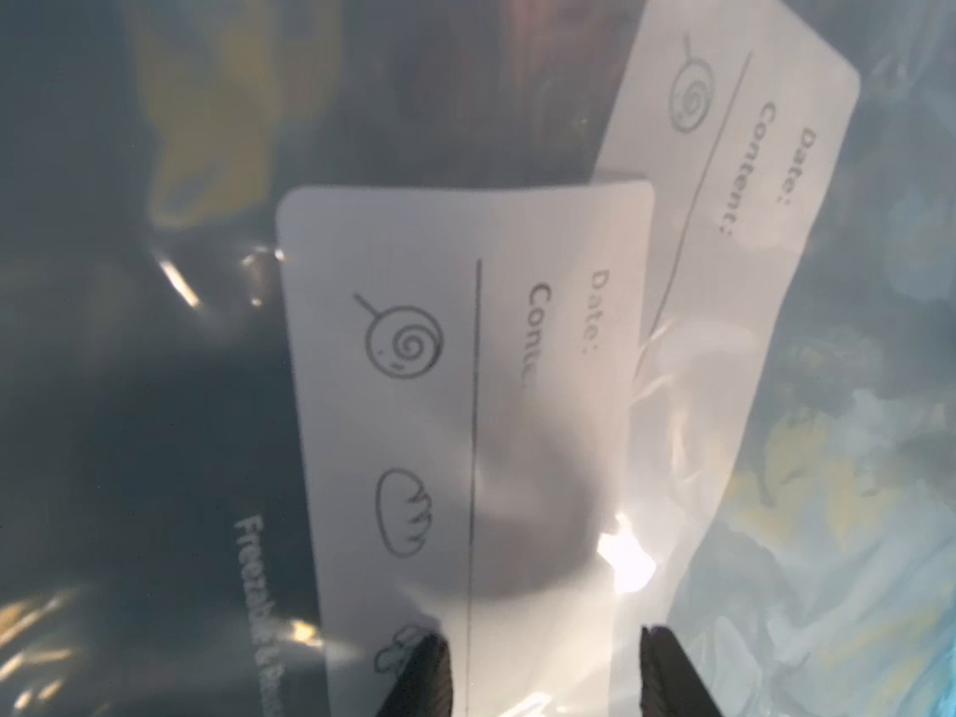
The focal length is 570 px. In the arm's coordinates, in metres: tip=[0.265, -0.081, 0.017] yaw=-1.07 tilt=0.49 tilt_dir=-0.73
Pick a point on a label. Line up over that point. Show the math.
Label: pixel (448, 338)
Going straight down, the gripper lands at: (537, 623)
Error right in the picture ≈ -0.013 m
Error up in the picture ≈ 0.051 m
Picture right, in the arm's axes = (cos(yaw), sin(yaw)) = (cos(-1.07), sin(-1.07)) = (0.480, -0.877)
Picture up, in the arm's axes = (-sin(yaw), cos(yaw)) = (0.877, 0.480)
Move = error right * picture right + error up * picture up = -0.013 * (0.480, -0.877) + 0.051 * (0.877, 0.480) = (0.038, 0.036) m
New position = tip + move = (0.265, -0.081) + (0.038, 0.036) = (0.303, -0.045) m
Length of the move = sqrt(0.038^2 + 0.036^2) = 0.052 m
Lined up to begin with (within 0.02 m)? 0.052 >= 0.02, so no
